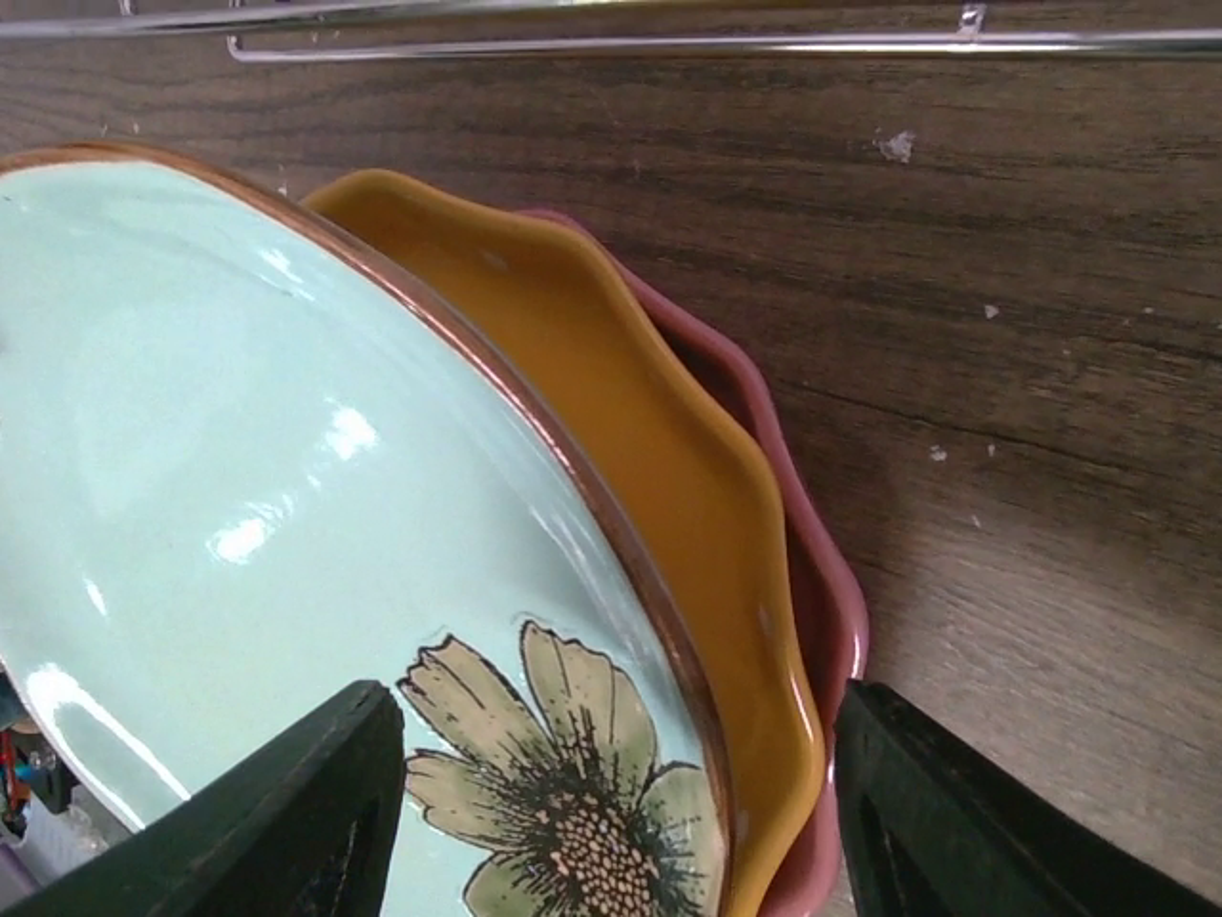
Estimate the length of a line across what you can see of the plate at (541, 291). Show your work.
Physical size ≈ 12.7 cm
Edge pixels: (457, 199), (814, 800)
Apparent size = sqrt((814 - 457)^2 + (800 - 199)^2) = 699 px
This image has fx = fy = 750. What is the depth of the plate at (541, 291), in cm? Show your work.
Depth = focal length * physical size / apparent size = 750 * 12.7 / 699 = 13.6 cm
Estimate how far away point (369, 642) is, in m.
0.144
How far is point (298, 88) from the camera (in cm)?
23.2
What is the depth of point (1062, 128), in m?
0.123
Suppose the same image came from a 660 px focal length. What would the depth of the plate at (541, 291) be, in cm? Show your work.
Depth = focal length * physical size / apparent size = 660 * 12.7 / 699 = 12.0 cm
